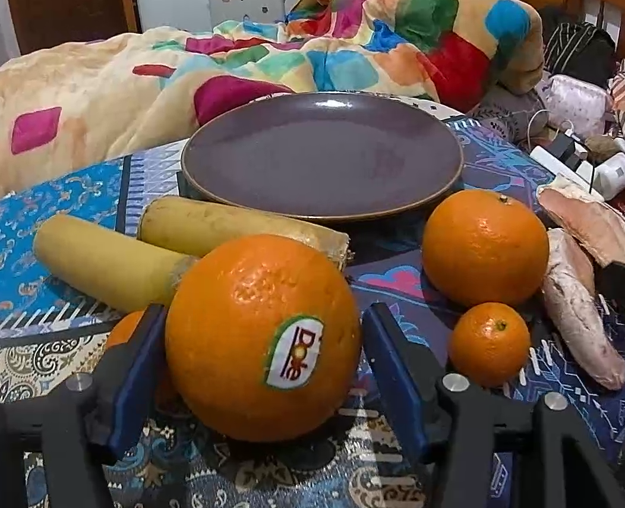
What's the depth to the colourful blanket at 269,65?
54.5 centimeters
I'm trying to figure out if the empty purple plate at 322,154 or the small tangerine at 489,344 is closer to the camera. Which?
The small tangerine
What's the z-distance of the big stickered orange at 262,337 from the camera?
8.9 centimeters
what's the real distance the empty purple plate at 322,154 to the small tangerine at 489,344
18.4 centimeters
Distance from camera to the spot at pixel 427,147 minus distance to the spot at pixel 442,265: what is it?
10.0 centimeters
Along the viewing direction, how far away is the spot at pixel 476,242?
13.6 centimeters
Length of the straight line joining the colourful blanket at 269,65 and the big stickered orange at 262,337?
56.7 centimeters
